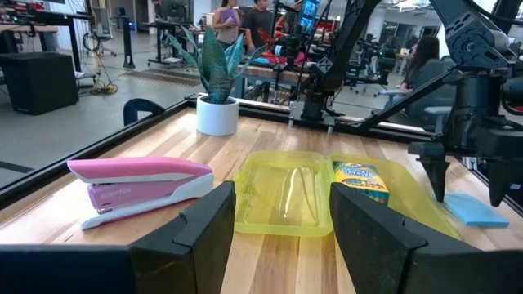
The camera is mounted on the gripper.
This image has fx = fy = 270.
Prompt: Is the stapler at (x=136, y=184) to the gripper's left or to its right?
Response: left

Prompt: If we only count the gripper's forward direction, how far is the stapler at (x=136, y=184) from the fingertips?
Response: 18.8 cm

